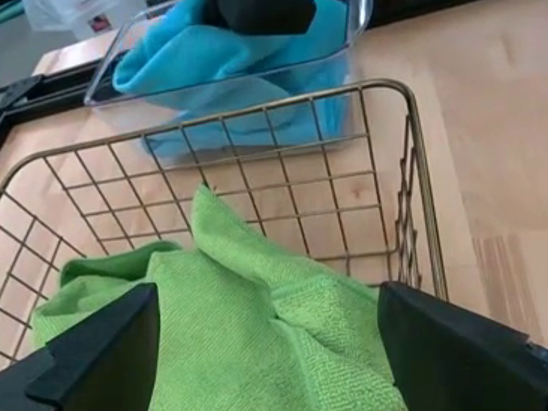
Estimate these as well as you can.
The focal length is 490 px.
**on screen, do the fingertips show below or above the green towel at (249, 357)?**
In the picture, the fingertips are above the green towel at (249, 357).

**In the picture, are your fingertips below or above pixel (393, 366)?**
In the picture, the fingertips are above pixel (393, 366).

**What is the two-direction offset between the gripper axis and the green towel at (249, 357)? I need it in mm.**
You'd move 5 mm right and 114 mm down.

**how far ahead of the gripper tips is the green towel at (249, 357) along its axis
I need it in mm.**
Something like 145 mm.

